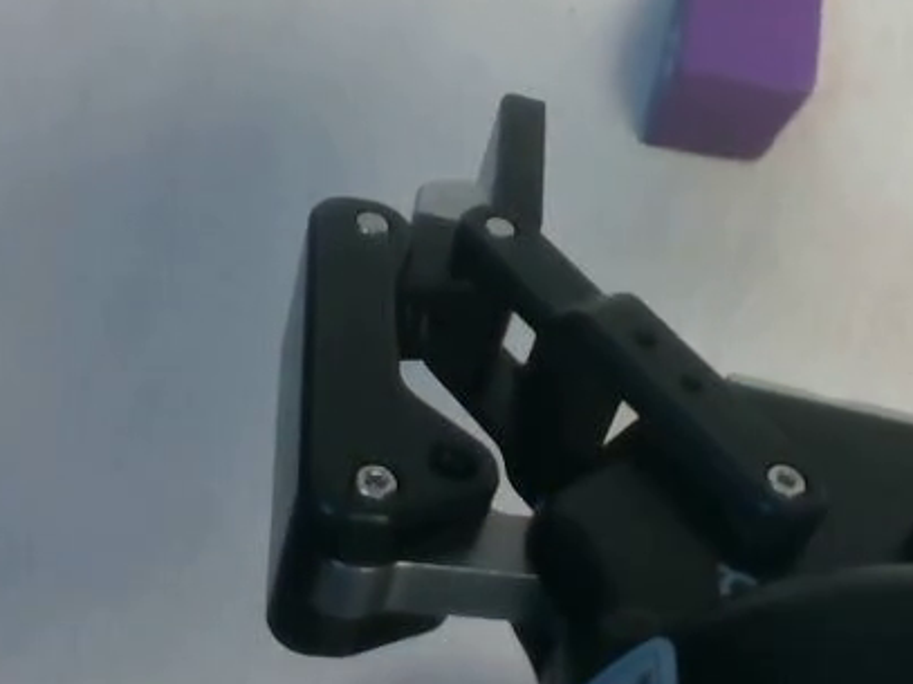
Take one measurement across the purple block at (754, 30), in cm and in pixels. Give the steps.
Real size: about 3.1 cm
Edge pixels: (674, 15), (817, 43)
Size in pixels = sqrt((817 - 674)^2 + (43 - 15)^2) = 146 px
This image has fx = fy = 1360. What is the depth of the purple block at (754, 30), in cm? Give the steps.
Distance from the camera = focal length * real size / size in pixels = 1360 * 3.1 / 146 = 28.9 cm
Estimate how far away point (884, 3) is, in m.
0.311
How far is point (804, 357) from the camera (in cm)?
36.3
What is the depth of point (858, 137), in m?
0.329
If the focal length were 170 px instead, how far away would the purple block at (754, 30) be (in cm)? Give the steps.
Distance from the camera = focal length * real size / size in pixels = 170 * 3.1 / 146 = 3.6 cm
